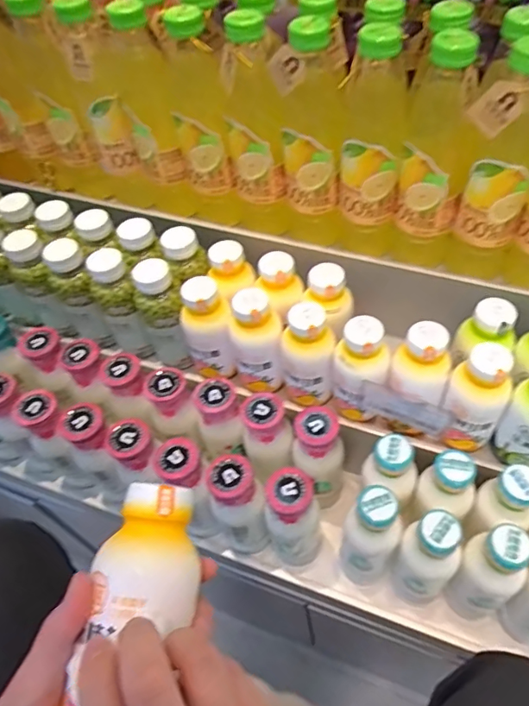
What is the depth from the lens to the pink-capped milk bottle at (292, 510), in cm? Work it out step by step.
Opposite edges: (288, 467), (296, 566)
Actual size across the line of sight ≈ 11.3 cm
Size in the image = √((296 − 288)² + (566 − 467)²) = 99 px
Focal length ≈ 510 px
Distance from the camera = focal length × actual size / size in the image = 510 × 11.3 / 99 = 58.2 cm
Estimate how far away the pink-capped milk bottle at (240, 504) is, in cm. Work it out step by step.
Opposite edges: (226, 454), (249, 554)
Actual size across the line of sight ≈ 11.8 cm
Size in the image = √((249 − 226)² + (554 − 454)²) = 103 px
Distance from the camera = focal length × actual size / size in the image = 510 × 11.8 / 103 = 58.4 cm
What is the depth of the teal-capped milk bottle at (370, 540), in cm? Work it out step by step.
Opposite edges: (392, 491), (349, 579)
Actual size across the line of sight ≈ 10.6 cm
Size in the image = √((392 − 349)² + (579 − 491)²) = 98 px
Distance from the camera = focal length × actual size / size in the image = 510 × 10.6 / 98 = 55.2 cm
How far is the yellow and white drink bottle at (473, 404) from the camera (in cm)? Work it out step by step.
Opposite edges: (492, 342), (463, 451)
Actual size across the line of sight ≈ 11.7 cm
Size in the image = √((492 − 463)² + (451 − 342)²) = 113 px
Distance from the camera = focal length × actual size / size in the image = 510 × 11.7 / 113 = 52.8 cm
